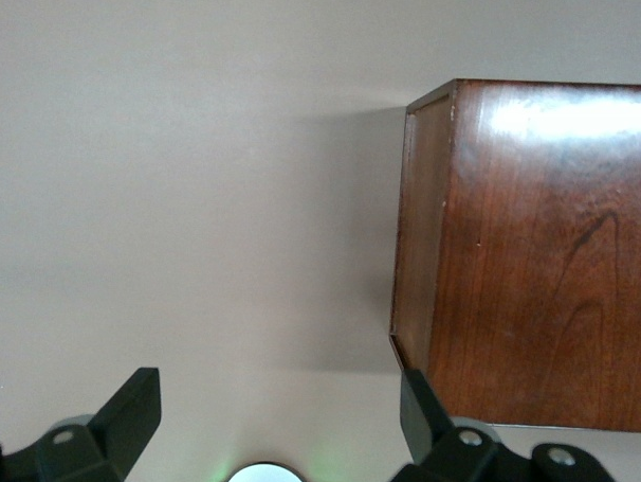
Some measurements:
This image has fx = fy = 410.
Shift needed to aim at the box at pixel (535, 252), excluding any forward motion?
right 231 mm, then up 26 mm

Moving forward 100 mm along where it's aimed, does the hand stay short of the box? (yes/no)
yes

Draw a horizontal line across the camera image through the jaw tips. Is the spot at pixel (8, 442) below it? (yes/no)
yes

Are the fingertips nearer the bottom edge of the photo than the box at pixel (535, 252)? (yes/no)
yes

